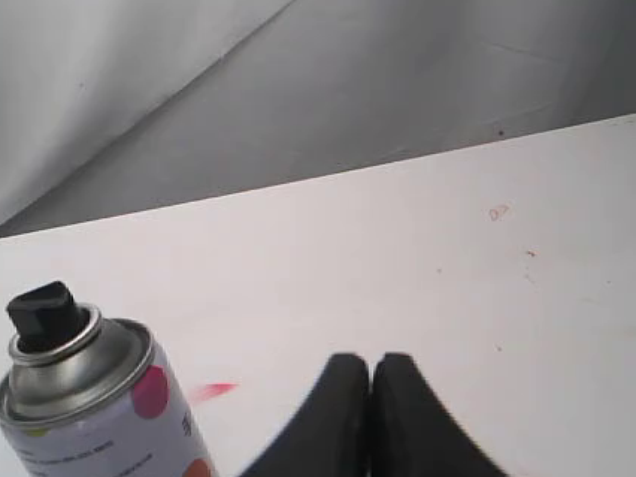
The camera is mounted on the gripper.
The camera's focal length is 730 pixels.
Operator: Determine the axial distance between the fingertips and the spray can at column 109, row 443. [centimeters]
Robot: 11.4
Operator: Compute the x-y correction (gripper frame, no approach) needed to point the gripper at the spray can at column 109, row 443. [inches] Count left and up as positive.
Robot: [3.4, -3.2]
